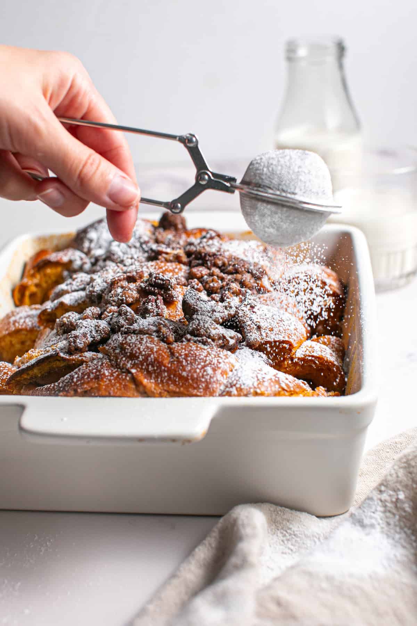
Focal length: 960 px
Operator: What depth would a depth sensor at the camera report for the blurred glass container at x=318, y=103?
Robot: 993mm from the camera.
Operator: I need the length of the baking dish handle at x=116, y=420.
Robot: Approximately 105mm.
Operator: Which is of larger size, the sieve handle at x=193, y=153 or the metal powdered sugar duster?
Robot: The metal powdered sugar duster comes out bigger.
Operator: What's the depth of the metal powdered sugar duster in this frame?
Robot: Looks like 592mm.
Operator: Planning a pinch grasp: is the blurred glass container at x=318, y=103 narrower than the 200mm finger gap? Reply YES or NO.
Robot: YES
